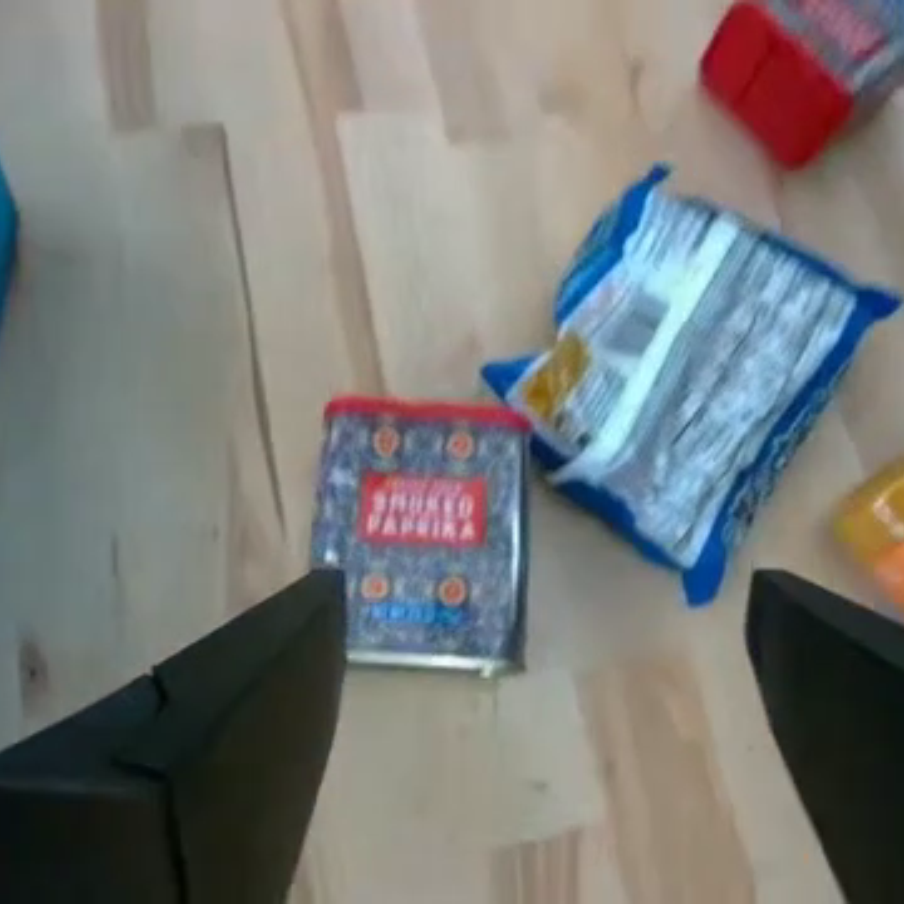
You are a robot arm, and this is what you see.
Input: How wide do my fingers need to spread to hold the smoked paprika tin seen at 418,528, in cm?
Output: 6.3 cm
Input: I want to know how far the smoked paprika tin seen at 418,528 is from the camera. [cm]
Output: 24.1 cm
